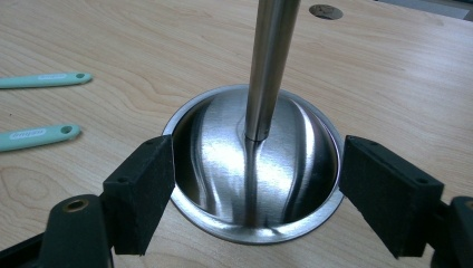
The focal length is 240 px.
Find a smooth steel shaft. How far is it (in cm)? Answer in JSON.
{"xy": [267, 79], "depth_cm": 13.2}
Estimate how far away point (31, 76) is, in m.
0.23
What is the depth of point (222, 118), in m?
0.20
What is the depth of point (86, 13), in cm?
32.1
